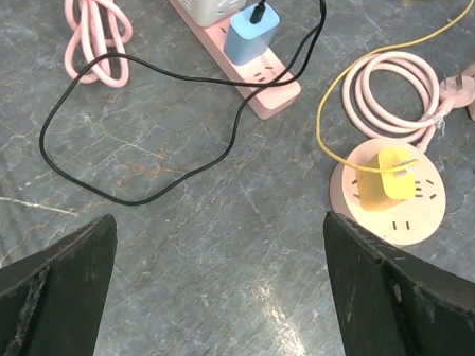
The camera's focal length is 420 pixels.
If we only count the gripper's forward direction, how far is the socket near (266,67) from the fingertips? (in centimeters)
24.6 centimeters
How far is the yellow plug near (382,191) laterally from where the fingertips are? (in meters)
Right 0.127 meters
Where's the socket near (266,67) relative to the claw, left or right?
Right
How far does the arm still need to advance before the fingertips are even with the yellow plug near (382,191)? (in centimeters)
11.6 centimeters
